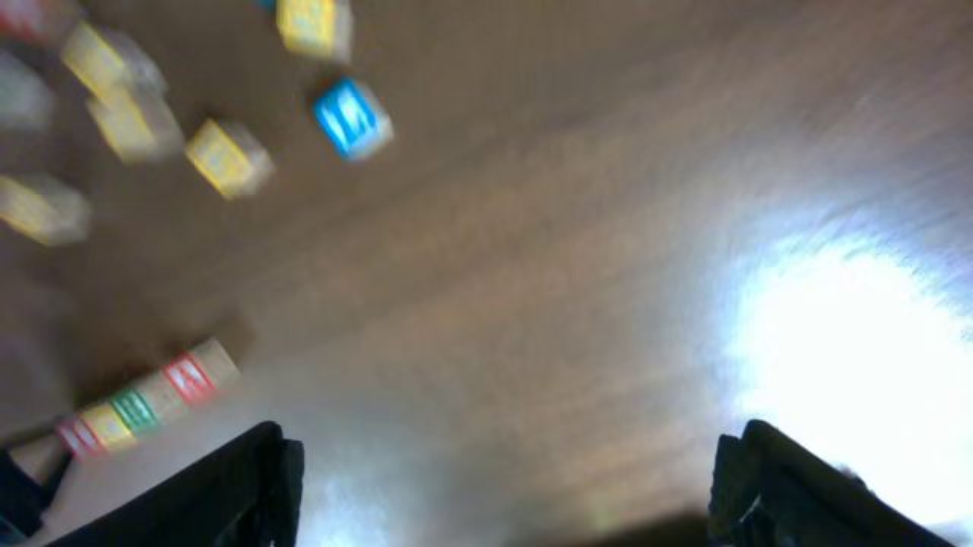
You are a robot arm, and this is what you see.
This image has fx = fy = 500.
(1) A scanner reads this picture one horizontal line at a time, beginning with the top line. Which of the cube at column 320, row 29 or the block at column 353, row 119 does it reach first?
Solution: the cube
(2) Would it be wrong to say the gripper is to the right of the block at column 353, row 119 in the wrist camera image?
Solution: no
